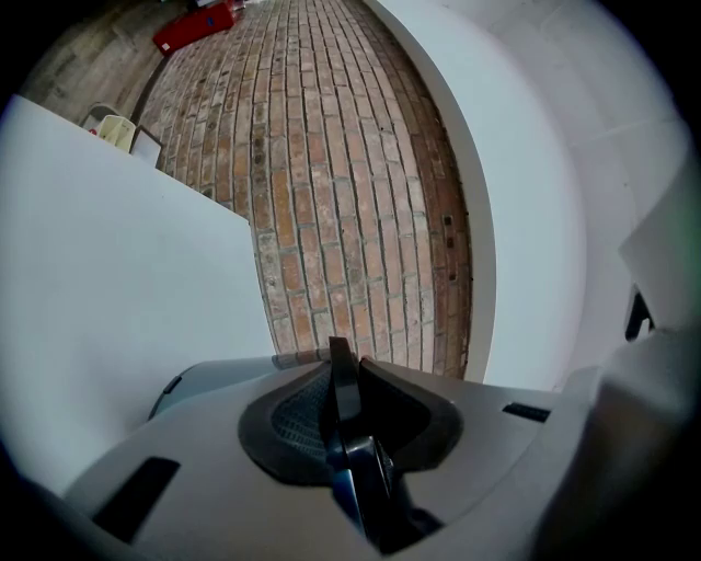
<question>Estimate the distance from the camera to the spot at pixel (303, 240).</question>
<answer>Roughly 42.9 centimetres</answer>
<question>Determine the distance from the spot at pixel (309, 214) to the spot at pixel (303, 240).</question>
<answer>Roughly 7.3 centimetres</answer>
<question>How far away does the spot at pixel (299, 148) sit from the point where this was shot?</question>
<answer>Roughly 40.0 centimetres</answer>
